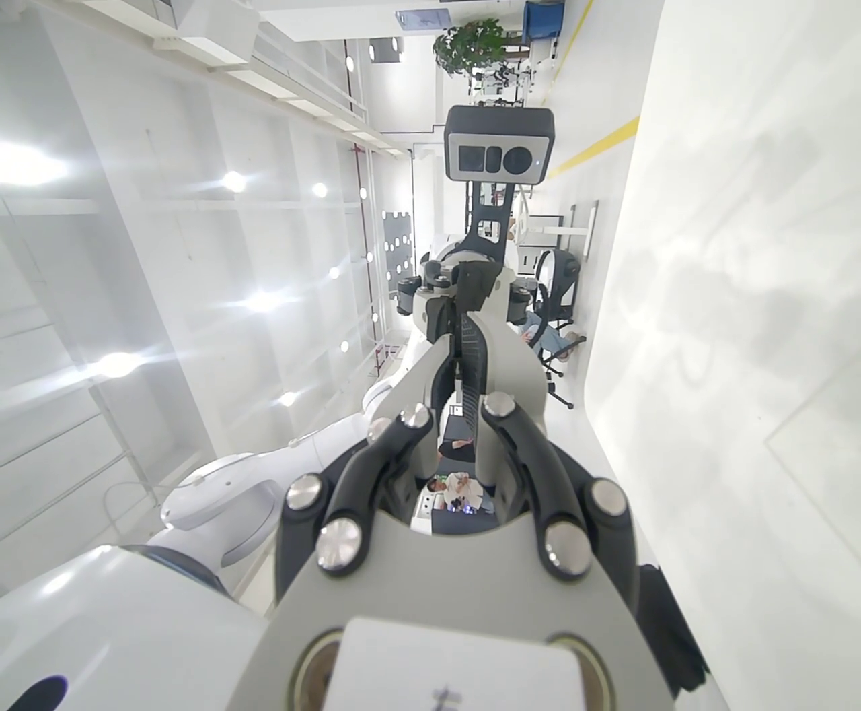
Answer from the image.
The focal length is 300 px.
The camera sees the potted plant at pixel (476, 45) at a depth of 4.176 m.
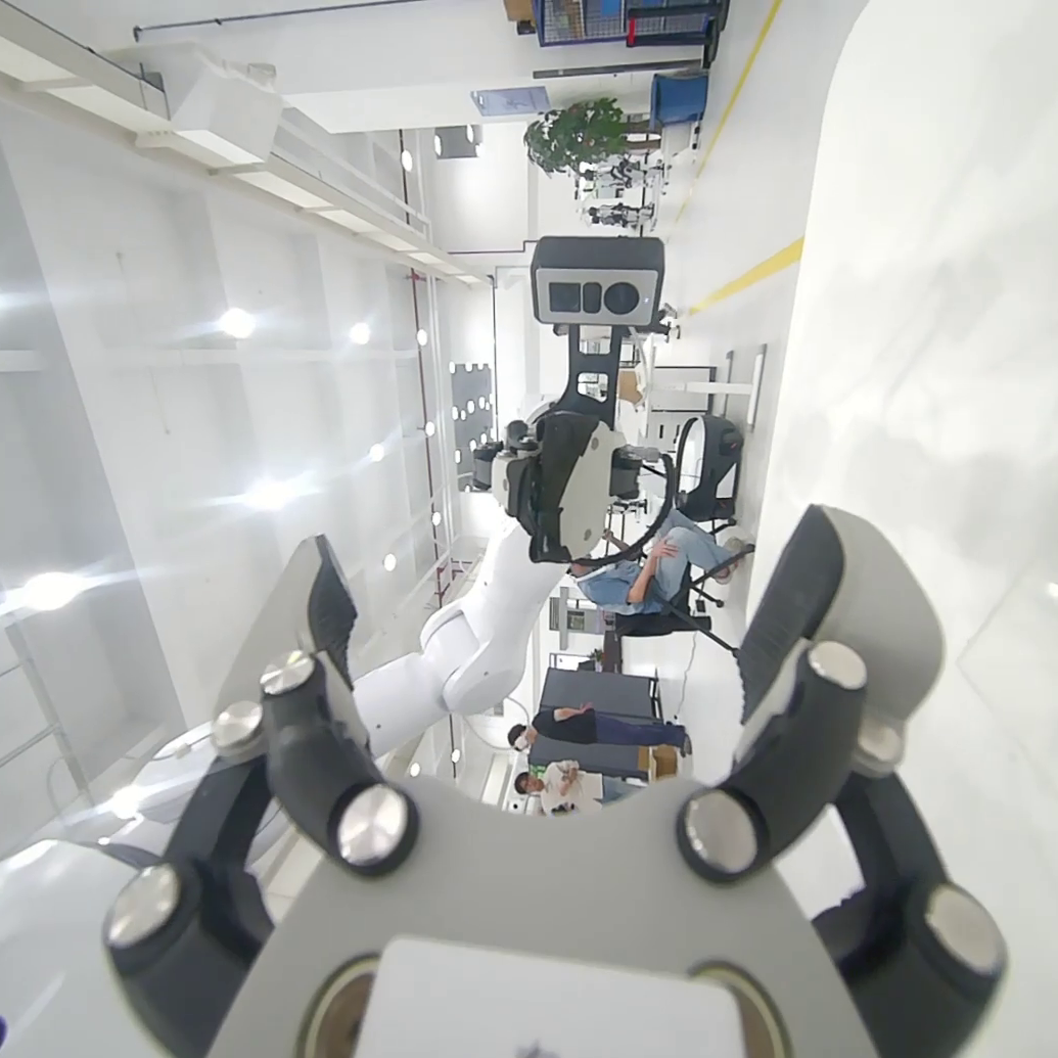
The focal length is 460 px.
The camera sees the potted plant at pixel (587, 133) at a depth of 4.494 m.
